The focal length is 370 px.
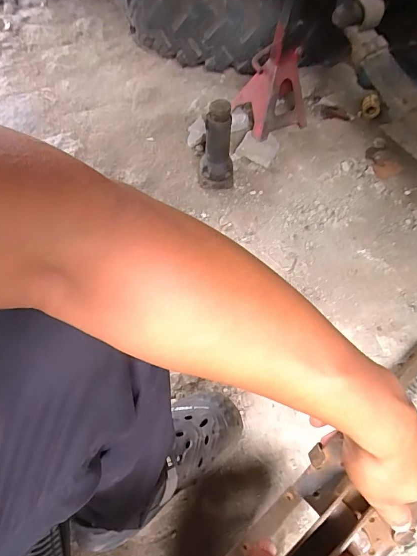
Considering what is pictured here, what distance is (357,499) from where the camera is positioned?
31.2 centimetres

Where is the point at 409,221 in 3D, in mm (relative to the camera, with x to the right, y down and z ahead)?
(473, -131, 868)

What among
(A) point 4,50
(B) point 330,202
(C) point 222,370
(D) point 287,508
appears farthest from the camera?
(A) point 4,50

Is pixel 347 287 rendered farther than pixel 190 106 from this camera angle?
No

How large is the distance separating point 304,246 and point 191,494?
1.784ft

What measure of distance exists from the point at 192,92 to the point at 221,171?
463mm

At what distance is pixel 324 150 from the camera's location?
0.992m

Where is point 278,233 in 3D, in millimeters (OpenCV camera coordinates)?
(161, -102, 854)

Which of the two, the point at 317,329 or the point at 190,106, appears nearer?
the point at 317,329

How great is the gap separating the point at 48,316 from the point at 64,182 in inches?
2.89

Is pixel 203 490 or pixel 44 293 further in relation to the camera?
pixel 203 490

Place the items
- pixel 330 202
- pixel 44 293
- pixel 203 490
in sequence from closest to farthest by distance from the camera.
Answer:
1. pixel 44 293
2. pixel 203 490
3. pixel 330 202

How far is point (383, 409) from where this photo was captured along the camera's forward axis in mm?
212

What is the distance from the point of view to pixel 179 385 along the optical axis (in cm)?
65.2

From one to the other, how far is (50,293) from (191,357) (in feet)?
0.239

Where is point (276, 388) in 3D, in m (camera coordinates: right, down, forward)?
(0.037, 0.061, 0.201)

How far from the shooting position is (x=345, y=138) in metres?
1.013

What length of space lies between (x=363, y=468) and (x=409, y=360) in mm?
500

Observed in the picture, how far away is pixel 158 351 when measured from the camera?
0.597ft

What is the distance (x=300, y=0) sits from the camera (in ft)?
2.697

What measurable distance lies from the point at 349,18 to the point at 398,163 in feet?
1.360

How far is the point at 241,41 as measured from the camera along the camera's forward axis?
43.51 inches

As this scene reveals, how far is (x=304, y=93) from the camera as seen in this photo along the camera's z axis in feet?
3.900
